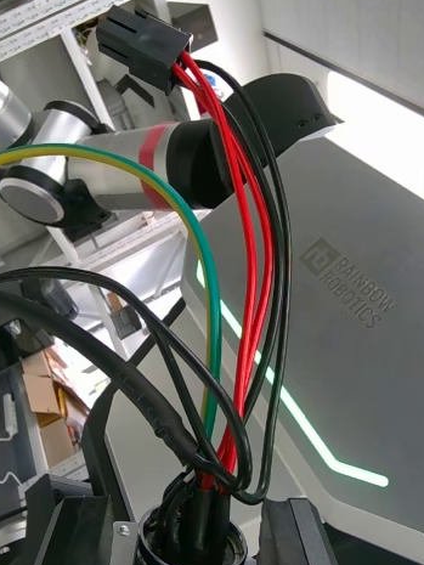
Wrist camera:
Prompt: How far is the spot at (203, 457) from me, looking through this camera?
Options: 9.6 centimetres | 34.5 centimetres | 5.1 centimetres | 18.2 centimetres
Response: 9.6 centimetres

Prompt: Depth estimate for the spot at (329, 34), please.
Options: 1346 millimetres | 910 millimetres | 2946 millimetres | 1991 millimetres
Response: 2946 millimetres

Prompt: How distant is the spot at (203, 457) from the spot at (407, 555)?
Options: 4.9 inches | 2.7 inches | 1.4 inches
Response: 4.9 inches

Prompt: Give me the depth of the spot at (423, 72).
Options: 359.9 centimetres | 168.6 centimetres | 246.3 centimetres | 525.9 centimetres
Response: 246.3 centimetres

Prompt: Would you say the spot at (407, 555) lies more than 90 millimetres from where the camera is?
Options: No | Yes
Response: Yes

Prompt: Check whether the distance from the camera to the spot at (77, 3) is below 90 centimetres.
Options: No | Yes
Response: No

